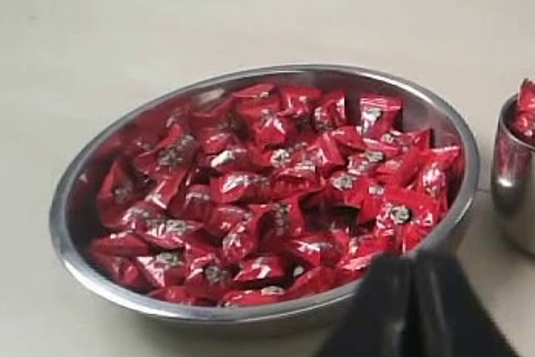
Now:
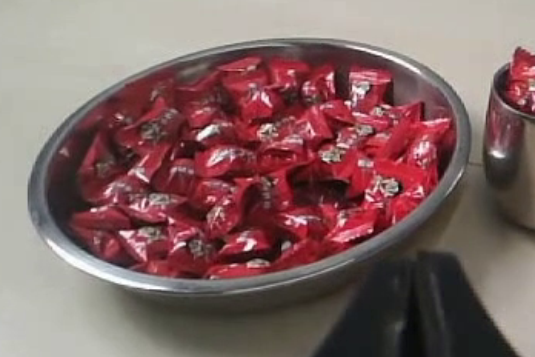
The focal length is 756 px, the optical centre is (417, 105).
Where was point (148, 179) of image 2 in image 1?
[165, 205]
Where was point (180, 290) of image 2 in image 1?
[197, 317]
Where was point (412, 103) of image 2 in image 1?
[422, 130]
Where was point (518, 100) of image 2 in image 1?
[526, 131]
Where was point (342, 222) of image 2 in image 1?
[353, 249]
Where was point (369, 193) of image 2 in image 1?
[380, 220]
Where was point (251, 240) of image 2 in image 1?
[265, 267]
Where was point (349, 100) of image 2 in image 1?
[360, 126]
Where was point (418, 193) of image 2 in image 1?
[428, 221]
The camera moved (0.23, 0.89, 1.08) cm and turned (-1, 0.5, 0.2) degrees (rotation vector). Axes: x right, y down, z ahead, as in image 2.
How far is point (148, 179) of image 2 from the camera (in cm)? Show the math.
Match in image 1: (165, 205)
Lens distortion: small
With the camera's turn undone = (165, 205) rotated by (1, -0.5, -0.2) degrees = (159, 193)
Shift in y = 193 - 179 = 14 px
Pixels from centre = 193 - 105 = 88 px
Depth = (focal length * move down - pixels from centre * move ahead) / shift = (756 * 0.89 - 88 * 1.08) / 14 = (672.84 - 95.04) / 14 = 577.8 / 14 = 41.3 cm
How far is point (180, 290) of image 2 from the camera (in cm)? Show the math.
Match in image 1: (197, 317)
Lens distortion: small
With the camera's turn undone = (197, 317) rotated by (1, -0.5, -0.2) degrees = (192, 304)
Shift in y = 304 - 290 = 14 px
Pixels from centre = 304 - 105 = 199 px
Depth = (focal length * move down - pixels from centre * move ahead) / shift = (756 * 0.89 - 199 * 1.08) / 14 = (672.84 - 214.92) / 14 = 457.92 / 14 = 32.7 cm
